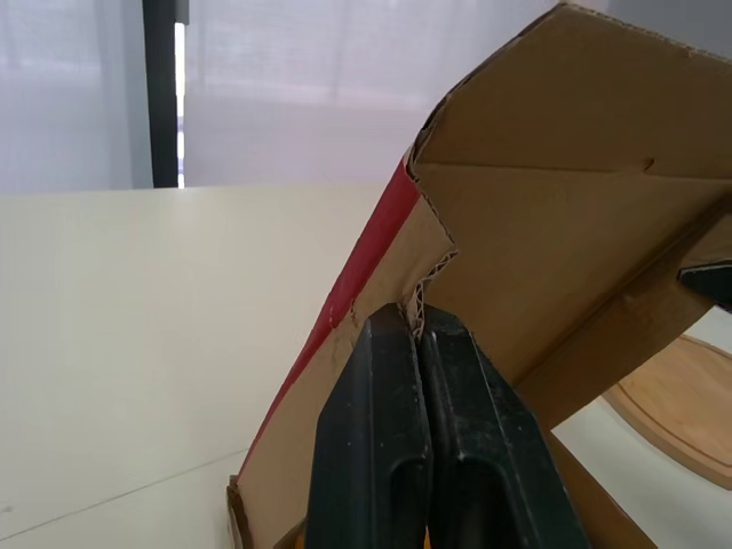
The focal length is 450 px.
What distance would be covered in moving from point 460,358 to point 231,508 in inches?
7.77

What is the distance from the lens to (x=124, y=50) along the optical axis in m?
0.600

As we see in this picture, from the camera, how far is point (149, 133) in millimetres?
669

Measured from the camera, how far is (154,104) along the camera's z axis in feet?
2.115

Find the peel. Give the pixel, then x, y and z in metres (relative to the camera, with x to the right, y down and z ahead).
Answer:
(669, 395), at (0.269, 0.106, 0.399)

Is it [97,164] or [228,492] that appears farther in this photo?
[97,164]

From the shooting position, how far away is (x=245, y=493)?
202 millimetres

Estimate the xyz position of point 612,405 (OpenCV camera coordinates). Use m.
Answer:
(0.213, 0.113, 0.391)

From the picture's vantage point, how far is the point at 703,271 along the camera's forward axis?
201 mm

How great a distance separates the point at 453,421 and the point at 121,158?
2.433 ft

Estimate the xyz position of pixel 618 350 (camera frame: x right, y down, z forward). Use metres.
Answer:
(0.131, 0.039, 0.236)

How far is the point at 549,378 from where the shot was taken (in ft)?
0.861

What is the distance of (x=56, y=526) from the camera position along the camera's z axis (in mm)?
218

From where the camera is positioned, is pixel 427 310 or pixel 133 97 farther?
pixel 133 97

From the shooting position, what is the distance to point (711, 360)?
1.513 feet

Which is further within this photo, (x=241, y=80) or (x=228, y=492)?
(x=241, y=80)

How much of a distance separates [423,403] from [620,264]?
0.597ft
